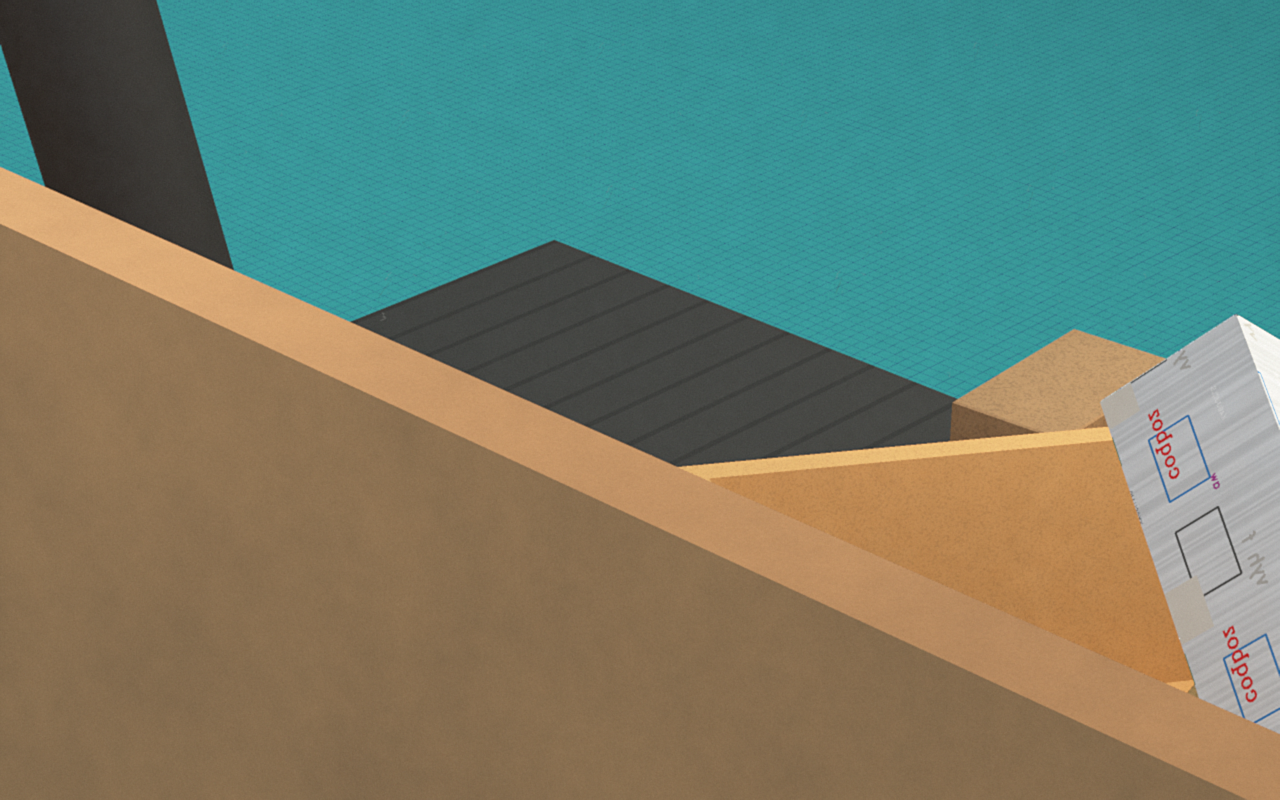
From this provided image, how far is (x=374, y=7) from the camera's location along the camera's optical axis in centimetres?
396.7

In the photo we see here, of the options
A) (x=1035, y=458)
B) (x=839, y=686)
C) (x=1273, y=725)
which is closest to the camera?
(x=839, y=686)

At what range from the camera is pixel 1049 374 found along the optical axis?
1.321 m

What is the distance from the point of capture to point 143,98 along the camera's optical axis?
41.39 inches

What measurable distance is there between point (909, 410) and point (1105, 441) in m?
0.296

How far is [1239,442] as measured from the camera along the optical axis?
1.009 metres

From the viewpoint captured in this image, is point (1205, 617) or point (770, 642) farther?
point (1205, 617)

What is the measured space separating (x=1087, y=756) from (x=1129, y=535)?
29.17 inches

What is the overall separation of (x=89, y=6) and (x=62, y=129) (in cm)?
4.6

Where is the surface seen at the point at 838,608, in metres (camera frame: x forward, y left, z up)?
(0.533, -0.035, -0.036)

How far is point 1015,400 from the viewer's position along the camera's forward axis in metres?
1.298

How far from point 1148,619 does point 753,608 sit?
732 mm

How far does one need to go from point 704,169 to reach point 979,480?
2293 mm

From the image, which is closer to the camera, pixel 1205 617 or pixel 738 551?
pixel 738 551

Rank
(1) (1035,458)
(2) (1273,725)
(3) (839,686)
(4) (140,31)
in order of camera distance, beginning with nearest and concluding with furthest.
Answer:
(3) (839,686) → (2) (1273,725) → (4) (140,31) → (1) (1035,458)

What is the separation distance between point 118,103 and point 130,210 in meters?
0.039

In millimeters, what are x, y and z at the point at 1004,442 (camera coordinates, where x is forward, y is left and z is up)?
(1208, -144, -17)

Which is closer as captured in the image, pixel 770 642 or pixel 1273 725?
pixel 770 642

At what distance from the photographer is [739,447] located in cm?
146.4

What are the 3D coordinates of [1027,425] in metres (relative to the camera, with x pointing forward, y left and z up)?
(1.277, -0.162, -0.011)

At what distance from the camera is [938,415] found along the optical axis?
1497 mm

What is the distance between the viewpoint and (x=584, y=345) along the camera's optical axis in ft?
5.132

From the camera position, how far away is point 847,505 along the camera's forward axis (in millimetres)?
1197
